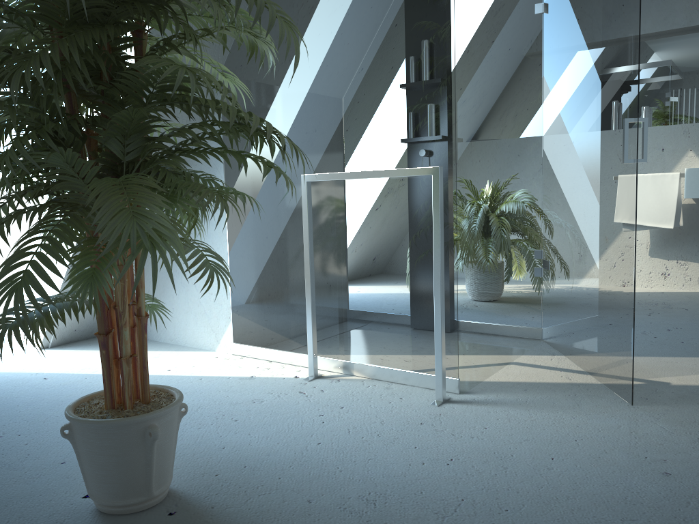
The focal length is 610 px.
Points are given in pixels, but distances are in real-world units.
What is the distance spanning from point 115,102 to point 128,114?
123 millimetres

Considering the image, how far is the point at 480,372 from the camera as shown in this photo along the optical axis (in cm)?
260

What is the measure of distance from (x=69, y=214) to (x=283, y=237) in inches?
55.9

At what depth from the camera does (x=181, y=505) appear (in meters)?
1.53

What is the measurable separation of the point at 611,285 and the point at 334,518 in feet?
4.65

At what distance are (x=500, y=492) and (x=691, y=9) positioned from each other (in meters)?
4.21

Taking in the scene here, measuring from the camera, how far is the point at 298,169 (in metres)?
2.66

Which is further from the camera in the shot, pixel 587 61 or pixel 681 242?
pixel 681 242

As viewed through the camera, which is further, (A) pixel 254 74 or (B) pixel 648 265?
(B) pixel 648 265

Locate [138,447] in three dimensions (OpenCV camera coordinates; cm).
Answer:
(-51, 45, 145)

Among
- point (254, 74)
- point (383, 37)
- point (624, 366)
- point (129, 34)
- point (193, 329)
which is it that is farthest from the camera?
point (193, 329)

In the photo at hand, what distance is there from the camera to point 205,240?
3052 millimetres

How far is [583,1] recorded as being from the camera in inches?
96.8

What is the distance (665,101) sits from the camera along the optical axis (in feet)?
15.0

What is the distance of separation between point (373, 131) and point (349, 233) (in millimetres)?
428

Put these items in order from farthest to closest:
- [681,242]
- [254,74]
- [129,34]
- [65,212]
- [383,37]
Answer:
[681,242], [254,74], [129,34], [383,37], [65,212]

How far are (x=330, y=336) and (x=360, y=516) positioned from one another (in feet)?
4.08

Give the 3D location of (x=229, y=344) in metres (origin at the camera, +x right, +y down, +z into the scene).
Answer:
(-0.60, 0.41, 3.03)

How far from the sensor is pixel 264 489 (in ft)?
5.25

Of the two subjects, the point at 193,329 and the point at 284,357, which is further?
the point at 193,329

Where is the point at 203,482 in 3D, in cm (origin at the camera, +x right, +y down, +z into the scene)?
(-40, 60, 165)

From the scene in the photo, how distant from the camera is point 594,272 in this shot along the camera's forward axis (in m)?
2.44

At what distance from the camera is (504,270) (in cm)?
321
